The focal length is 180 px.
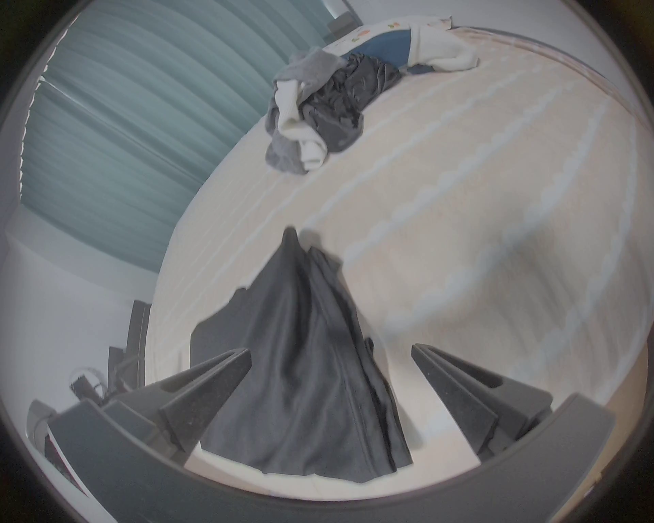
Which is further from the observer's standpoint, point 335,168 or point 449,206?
point 335,168

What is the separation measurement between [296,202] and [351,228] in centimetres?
11.2

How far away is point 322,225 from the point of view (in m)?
0.200

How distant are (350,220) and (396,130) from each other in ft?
0.484

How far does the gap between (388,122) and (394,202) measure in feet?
0.513

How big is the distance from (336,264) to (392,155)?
0.472 feet

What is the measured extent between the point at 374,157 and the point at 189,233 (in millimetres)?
815

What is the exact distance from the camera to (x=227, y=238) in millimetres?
347

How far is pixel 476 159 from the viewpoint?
0.122 metres

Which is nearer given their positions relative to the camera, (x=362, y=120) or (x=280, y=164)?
(x=362, y=120)

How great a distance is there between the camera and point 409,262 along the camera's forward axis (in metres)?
0.132

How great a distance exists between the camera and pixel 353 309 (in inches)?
5.48

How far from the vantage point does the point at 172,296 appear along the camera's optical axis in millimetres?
501

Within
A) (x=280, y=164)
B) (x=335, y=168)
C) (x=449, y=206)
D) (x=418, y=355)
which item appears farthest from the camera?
(x=280, y=164)

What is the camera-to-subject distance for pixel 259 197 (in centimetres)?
32.8

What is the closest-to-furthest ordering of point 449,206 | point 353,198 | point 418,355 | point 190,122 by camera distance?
point 418,355, point 449,206, point 353,198, point 190,122

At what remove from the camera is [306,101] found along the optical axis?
20.9 cm

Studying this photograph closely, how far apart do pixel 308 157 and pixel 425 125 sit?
0.553 ft

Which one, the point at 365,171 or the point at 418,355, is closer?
the point at 418,355

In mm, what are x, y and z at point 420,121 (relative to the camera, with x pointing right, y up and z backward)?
(122, 182, -175)

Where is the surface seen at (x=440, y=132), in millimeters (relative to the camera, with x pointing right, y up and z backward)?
(131, 148, -153)

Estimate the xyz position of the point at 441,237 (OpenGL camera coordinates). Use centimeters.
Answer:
(9.0, 1.9, -12.3)

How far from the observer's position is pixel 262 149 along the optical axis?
0.469 meters
